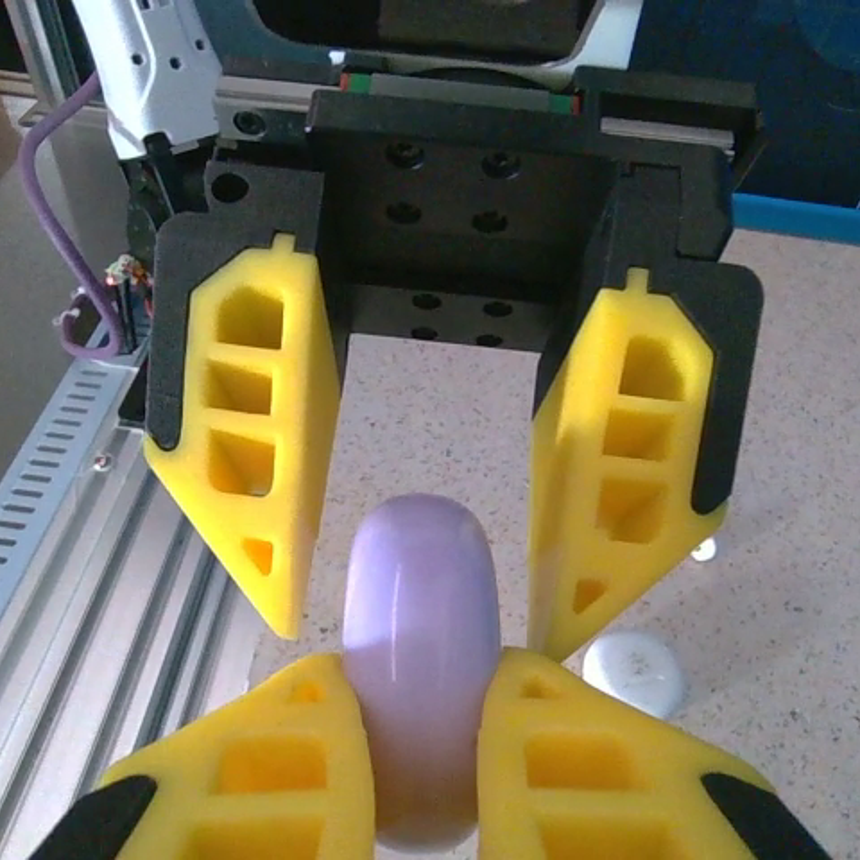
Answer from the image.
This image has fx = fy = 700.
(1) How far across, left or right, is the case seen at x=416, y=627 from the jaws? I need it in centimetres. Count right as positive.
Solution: -0.1
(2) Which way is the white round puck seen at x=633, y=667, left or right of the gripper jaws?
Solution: right
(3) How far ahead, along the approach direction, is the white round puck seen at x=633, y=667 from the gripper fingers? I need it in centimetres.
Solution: 19.3
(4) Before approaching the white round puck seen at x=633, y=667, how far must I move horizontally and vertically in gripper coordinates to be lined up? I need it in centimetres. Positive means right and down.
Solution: 10.6, 18.4
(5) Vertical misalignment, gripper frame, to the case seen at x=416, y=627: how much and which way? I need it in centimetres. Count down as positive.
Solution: -1.7
